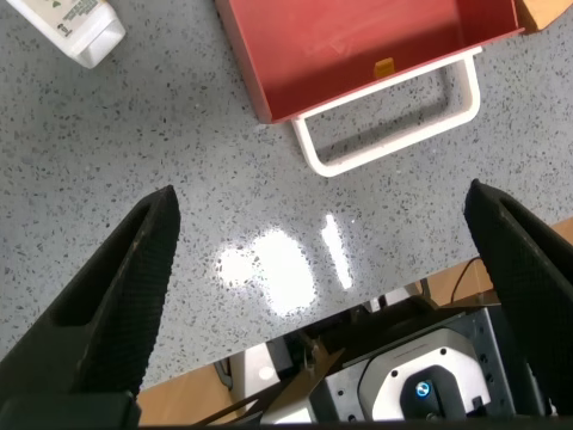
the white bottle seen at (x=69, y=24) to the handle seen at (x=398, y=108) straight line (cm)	25
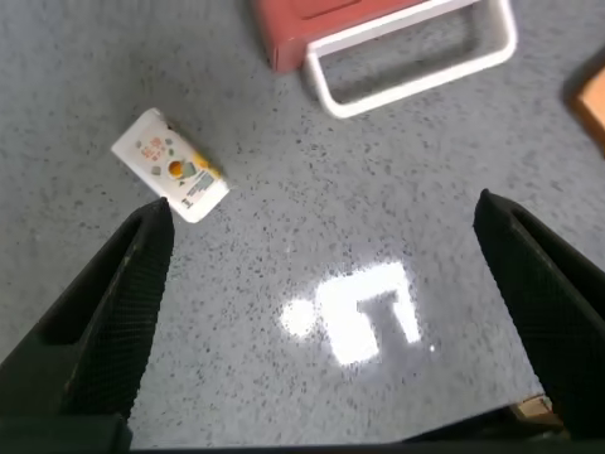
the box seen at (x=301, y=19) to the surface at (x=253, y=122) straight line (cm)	10
